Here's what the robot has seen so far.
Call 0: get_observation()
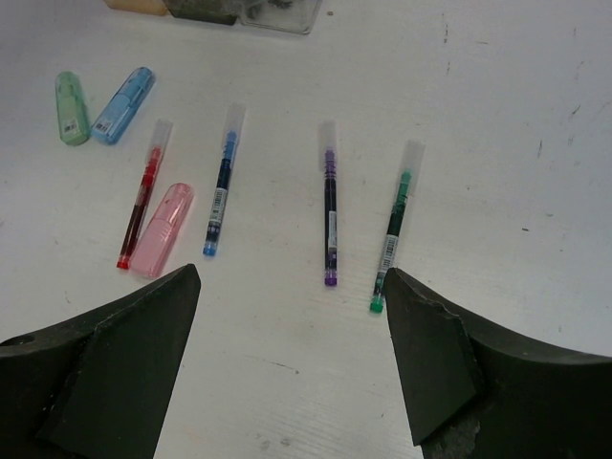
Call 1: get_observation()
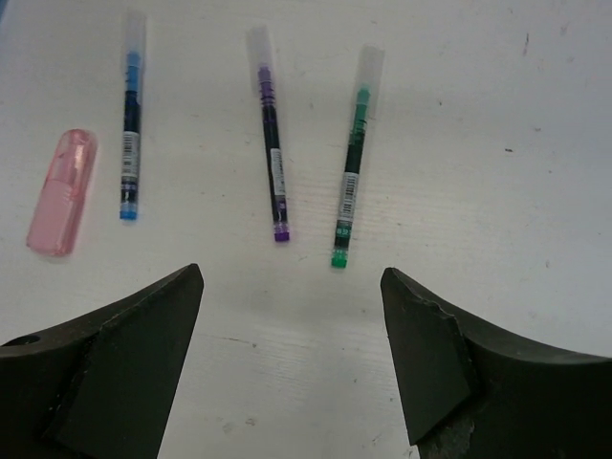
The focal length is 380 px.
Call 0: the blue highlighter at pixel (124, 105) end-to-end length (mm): 85
